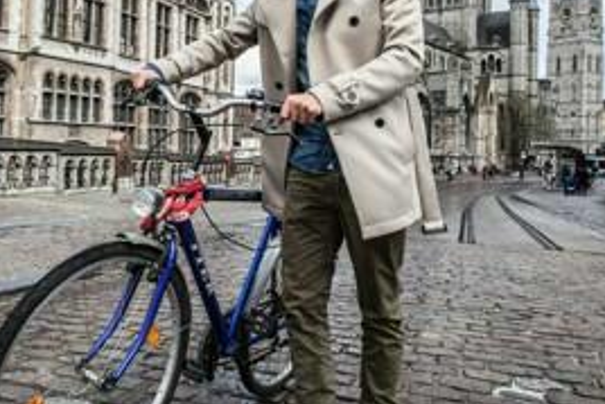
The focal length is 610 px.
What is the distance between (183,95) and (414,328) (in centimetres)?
2798

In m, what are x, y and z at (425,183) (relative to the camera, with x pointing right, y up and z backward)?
(0.42, 0.08, -2.33)

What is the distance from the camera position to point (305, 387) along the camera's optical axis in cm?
228

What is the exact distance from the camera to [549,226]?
1366cm

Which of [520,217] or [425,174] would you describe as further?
[520,217]

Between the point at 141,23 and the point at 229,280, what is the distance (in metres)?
24.0

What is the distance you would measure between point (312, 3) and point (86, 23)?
23564 millimetres

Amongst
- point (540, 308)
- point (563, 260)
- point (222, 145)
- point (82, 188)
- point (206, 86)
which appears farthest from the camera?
point (206, 86)

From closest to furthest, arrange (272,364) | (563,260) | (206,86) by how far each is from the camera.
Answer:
(272,364), (563,260), (206,86)

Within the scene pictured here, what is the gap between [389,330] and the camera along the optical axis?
7.45 ft

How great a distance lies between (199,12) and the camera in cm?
3157

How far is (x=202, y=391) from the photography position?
2.99 meters

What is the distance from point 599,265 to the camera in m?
8.15

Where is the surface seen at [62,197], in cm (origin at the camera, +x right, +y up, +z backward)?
(-533, 9, -1272)

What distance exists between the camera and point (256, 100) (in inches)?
85.5

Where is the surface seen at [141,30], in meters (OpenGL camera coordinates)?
(-7.57, 8.03, -26.82)

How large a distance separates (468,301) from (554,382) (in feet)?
6.19

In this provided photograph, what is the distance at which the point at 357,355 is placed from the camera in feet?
12.4

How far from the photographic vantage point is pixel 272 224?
252 cm

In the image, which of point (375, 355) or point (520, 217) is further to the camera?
point (520, 217)

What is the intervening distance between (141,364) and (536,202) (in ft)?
77.0

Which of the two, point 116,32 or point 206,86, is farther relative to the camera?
point 206,86

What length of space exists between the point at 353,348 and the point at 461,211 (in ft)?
46.1
